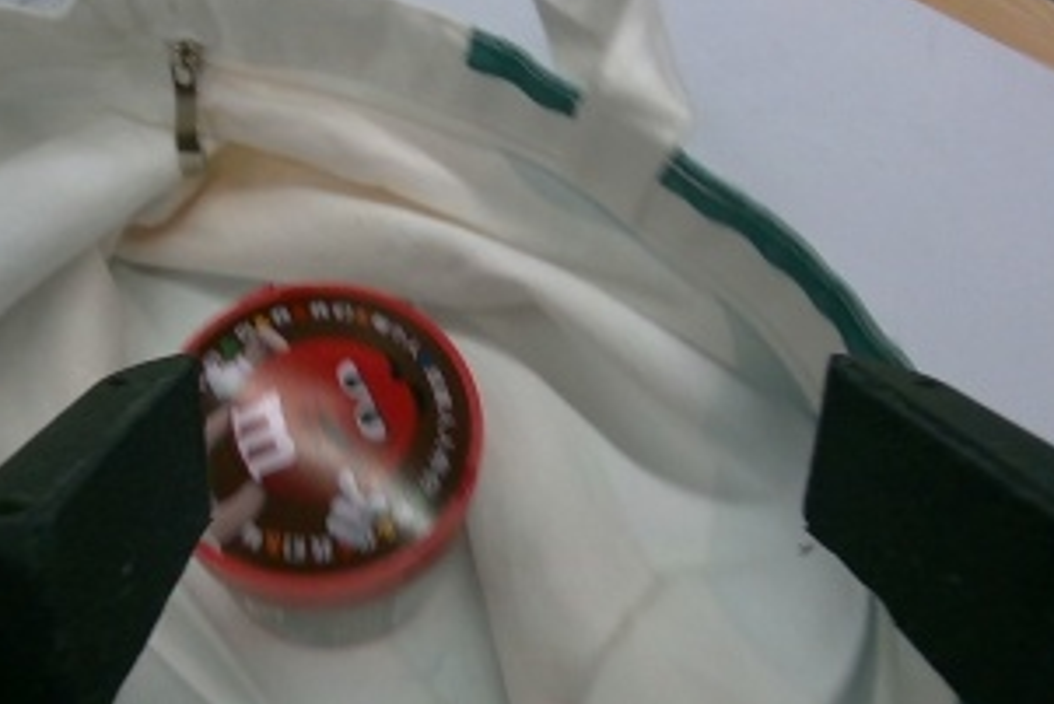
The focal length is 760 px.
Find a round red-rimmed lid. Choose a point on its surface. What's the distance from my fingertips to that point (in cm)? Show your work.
Where the fingertips would meet: at (503, 386), depth ≈ 11.2 cm
Round red-rimmed lid: at (337, 387), depth ≈ 14.8 cm
Forward = object depth - fingertip depth = 14.8 - 11.2 = 3.6 cm
Right of the fingertips ≈ -2.9 cm
Down from the fingertips ≈ 0.2 cm
Distance = sqrt(forward^2 + right^2 + down^2) = sqrt(3.6^2 + (-2.9)^2 + 0.2^2) = 4.6 cm
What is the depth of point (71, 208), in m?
0.194
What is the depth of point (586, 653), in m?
0.181
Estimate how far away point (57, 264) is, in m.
0.199
